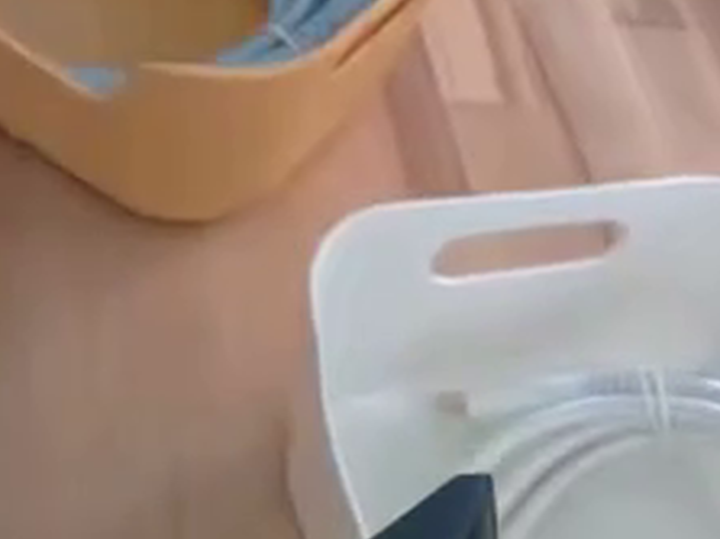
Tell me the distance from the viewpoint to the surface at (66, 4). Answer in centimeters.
I'd estimate 35.8 cm.
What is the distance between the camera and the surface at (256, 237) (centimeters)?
It's roughly 33.0 cm from the lens.
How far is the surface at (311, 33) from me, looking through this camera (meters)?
Looks like 0.336 m.
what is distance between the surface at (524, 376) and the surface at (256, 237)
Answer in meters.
That's roughly 0.092 m.
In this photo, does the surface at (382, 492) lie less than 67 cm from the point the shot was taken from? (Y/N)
Y
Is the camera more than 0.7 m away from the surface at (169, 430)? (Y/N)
N
